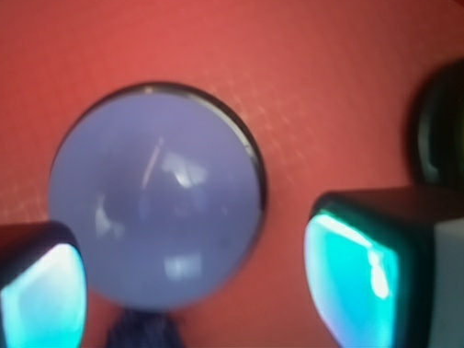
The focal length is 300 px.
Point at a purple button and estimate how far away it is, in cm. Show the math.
Location: (160, 210)
Edge pixels: (103, 101), (216, 288)
Size in the image = √((216 − 103)² + (288 − 101)²) = 218 px
Actual size ≈ 7.0 cm
Depth = focal length × actual size ÷ size in the image = 300 × 7.0 ÷ 218 = 9.6 cm
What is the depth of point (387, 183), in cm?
13.1
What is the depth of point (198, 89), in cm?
12.2
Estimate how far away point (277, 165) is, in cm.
13.0
